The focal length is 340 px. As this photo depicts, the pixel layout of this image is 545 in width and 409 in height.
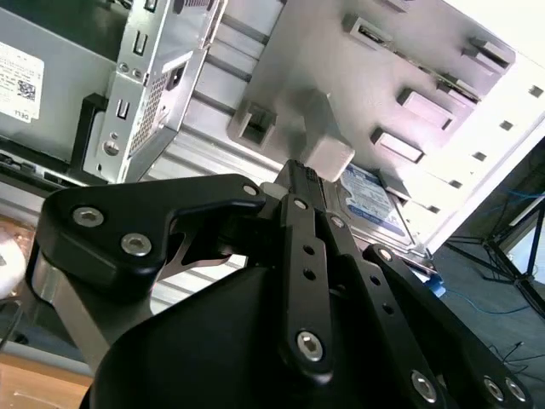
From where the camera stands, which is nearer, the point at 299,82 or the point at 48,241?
the point at 48,241

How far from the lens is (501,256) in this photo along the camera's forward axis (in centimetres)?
120.1

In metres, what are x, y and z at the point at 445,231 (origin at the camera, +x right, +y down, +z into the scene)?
(0.223, 0.037, 0.430)

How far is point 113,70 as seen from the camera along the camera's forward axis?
0.190 m

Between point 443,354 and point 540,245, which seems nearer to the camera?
point 443,354

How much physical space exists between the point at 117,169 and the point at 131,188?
130 mm

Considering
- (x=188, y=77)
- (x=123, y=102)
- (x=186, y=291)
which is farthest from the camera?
(x=186, y=291)

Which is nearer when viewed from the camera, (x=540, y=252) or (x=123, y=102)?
(x=123, y=102)

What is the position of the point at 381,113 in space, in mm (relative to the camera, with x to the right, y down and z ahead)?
(113, -92, 347)

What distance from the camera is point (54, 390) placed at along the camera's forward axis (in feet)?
2.857

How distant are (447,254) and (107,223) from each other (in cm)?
161.3

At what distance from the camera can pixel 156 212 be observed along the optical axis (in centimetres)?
8.6

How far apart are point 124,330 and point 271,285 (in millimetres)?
35

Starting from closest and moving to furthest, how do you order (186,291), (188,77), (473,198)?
(188,77) → (473,198) → (186,291)

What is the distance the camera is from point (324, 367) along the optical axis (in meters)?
0.062

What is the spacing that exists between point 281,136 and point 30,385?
96.8 centimetres

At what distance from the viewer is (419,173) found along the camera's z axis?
382mm

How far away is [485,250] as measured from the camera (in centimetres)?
139.9

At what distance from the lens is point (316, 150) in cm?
22.4

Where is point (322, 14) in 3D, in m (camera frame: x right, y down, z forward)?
(0.046, -0.171, 0.303)

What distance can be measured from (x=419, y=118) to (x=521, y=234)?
1.210m

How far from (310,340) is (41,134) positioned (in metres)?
0.223

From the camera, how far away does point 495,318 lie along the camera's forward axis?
64.51 inches
